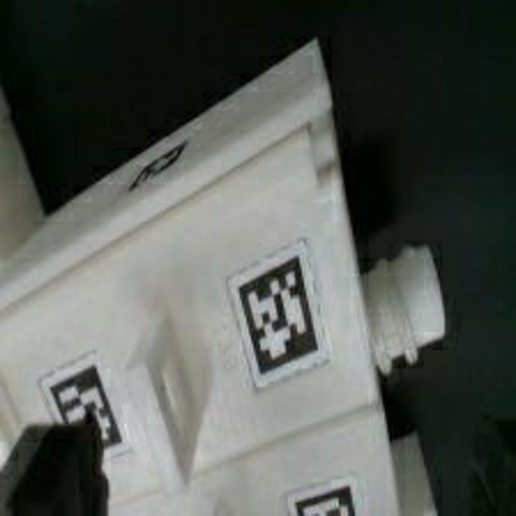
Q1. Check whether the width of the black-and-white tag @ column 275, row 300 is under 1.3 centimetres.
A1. No.

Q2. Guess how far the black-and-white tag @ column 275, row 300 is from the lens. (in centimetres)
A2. 11.1 centimetres.

